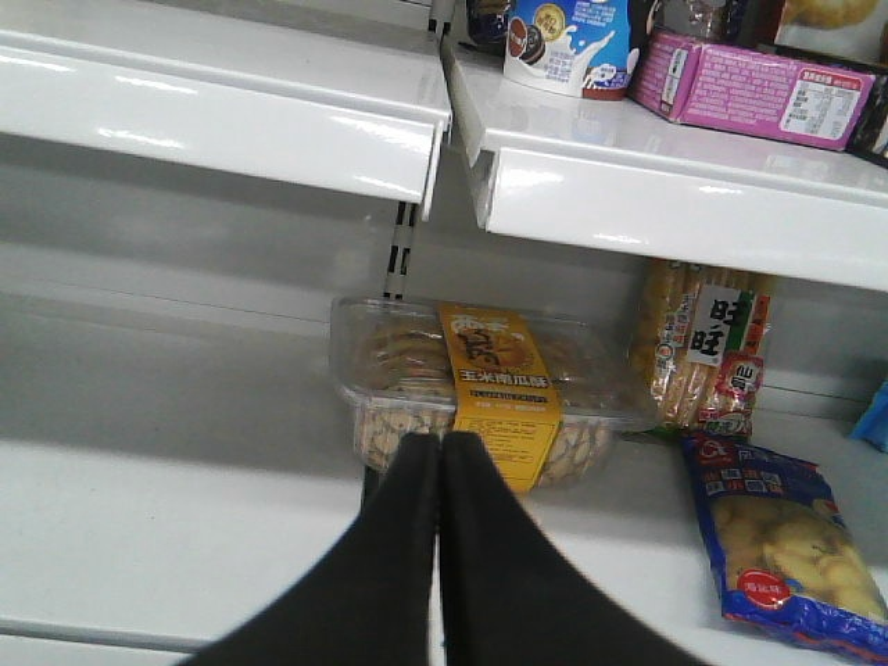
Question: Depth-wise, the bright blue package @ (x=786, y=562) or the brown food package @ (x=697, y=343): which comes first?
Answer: The bright blue package, I think.

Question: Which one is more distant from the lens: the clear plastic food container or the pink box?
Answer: That would be the clear plastic food container.

